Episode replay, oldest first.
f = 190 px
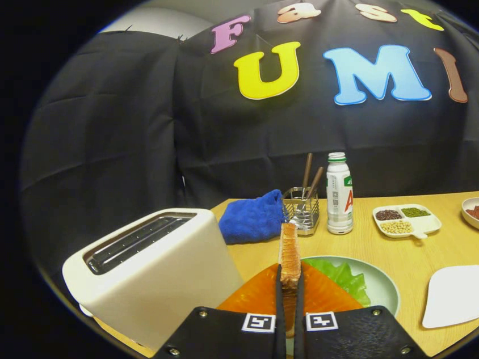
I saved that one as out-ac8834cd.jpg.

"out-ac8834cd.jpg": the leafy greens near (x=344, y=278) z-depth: 188 millimeters
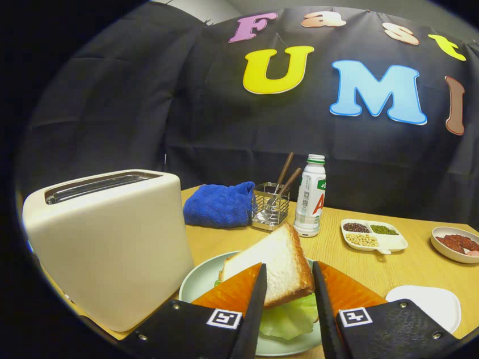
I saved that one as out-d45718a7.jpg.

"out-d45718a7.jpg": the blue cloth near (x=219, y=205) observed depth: 428 millimeters
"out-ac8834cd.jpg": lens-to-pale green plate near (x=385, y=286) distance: 145 millimeters
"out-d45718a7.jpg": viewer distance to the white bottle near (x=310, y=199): 368 millimeters
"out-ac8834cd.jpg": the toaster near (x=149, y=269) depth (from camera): 121 millimeters
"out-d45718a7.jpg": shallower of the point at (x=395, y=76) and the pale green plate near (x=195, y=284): the pale green plate near (x=195, y=284)
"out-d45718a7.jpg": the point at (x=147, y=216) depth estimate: 164 millimeters
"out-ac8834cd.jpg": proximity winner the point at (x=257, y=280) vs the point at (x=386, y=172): the point at (x=257, y=280)
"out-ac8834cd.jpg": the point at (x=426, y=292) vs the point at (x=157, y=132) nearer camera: the point at (x=426, y=292)
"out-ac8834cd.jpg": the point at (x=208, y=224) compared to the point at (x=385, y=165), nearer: the point at (x=208, y=224)
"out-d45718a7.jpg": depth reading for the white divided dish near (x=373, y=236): 325 millimeters
